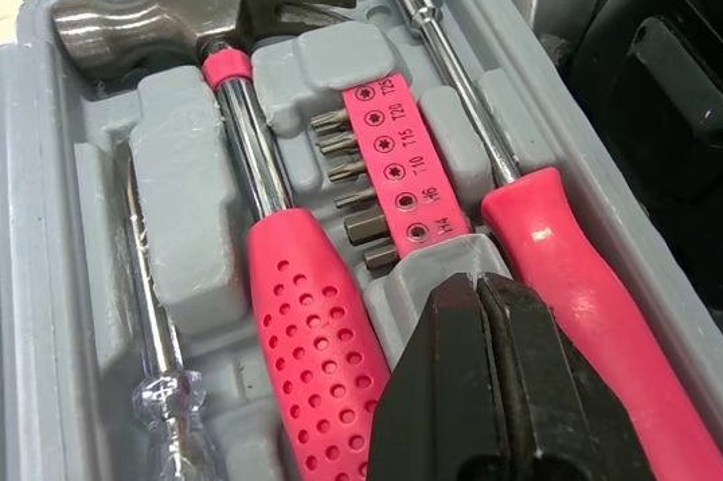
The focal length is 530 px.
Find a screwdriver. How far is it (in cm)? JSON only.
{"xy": [528, 214], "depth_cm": 10.6}
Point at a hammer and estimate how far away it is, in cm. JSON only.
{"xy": [206, 16], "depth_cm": 12.8}
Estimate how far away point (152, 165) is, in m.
0.109
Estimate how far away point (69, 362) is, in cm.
8.9
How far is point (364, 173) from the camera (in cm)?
11.6
